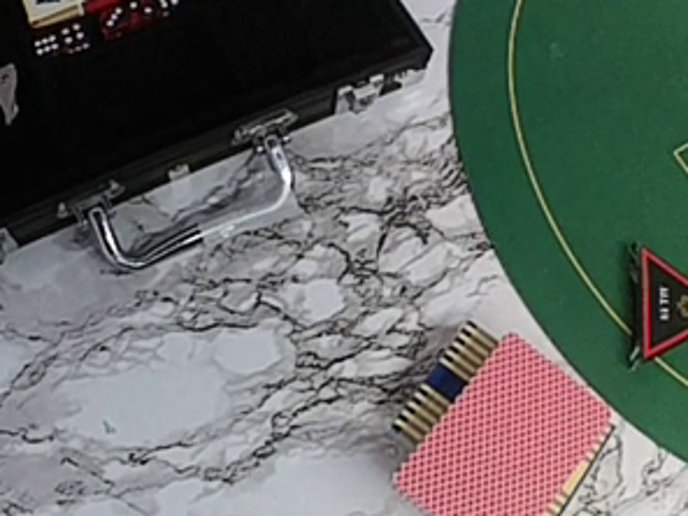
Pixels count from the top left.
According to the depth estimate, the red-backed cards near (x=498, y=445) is 33.5 centimeters from the camera.
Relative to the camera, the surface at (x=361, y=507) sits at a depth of 35.6 centimeters.
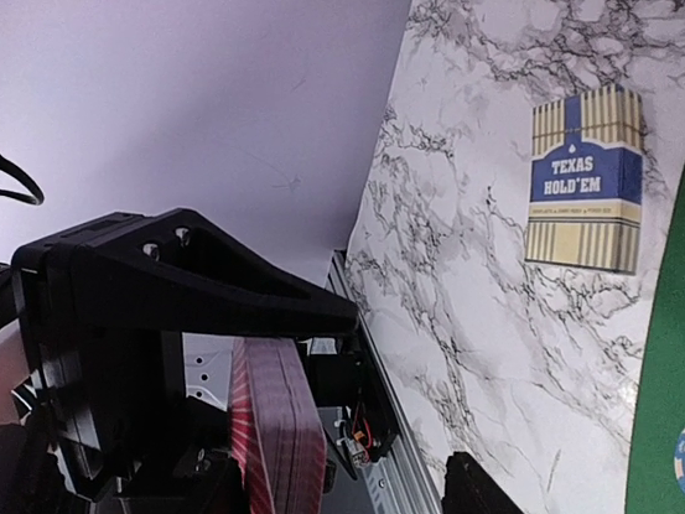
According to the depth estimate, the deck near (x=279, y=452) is 8.0 centimeters from the camera.
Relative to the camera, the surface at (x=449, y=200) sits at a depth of 34.7 centimeters.
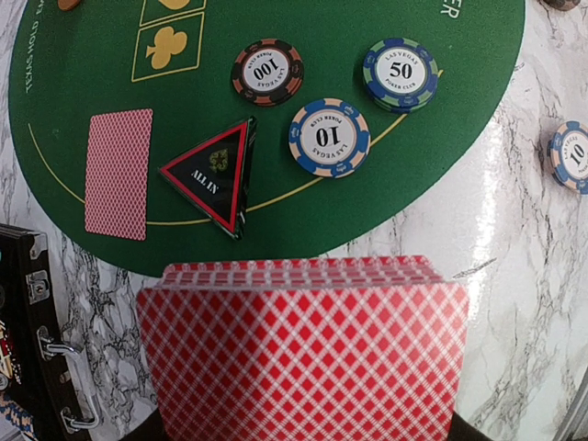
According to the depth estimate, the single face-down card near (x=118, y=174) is 18.8 centimeters from the camera.
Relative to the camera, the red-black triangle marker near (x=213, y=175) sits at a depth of 16.5 centimeters.
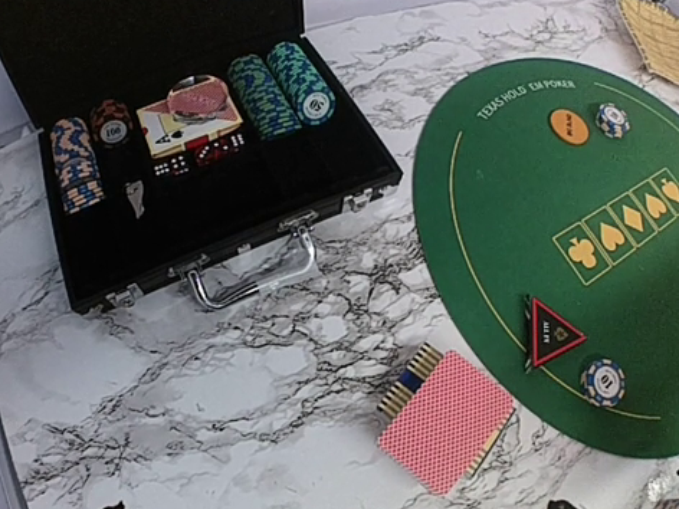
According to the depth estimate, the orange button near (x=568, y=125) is 50.3 centimeters from the camera.
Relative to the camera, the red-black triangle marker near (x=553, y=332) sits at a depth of 38.1 centimeters.
